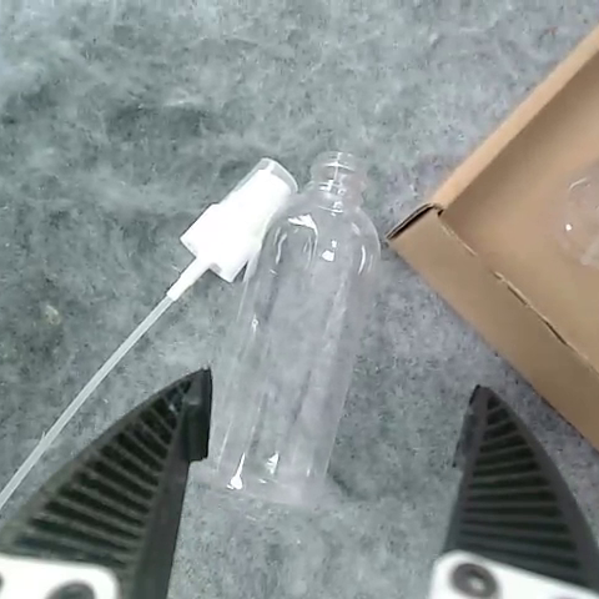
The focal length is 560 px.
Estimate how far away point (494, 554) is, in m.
0.08
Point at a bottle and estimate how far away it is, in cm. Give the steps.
Position in the image: (285, 371)
Edges: (251, 494), (340, 152)
Span in pixels = √((340 - 251)² + (494 - 152)²) = 353 px
True span ≈ 12.9 cm
Depth = focal length × true span / span in pixels = 560 × 12.9 / 353 = 20.5 cm
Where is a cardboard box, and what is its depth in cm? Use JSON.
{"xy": [575, 327], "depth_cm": 20.6}
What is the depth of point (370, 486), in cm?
19.9
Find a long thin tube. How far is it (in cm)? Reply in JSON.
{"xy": [4, 496], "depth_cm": 19.7}
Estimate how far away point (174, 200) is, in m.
0.21
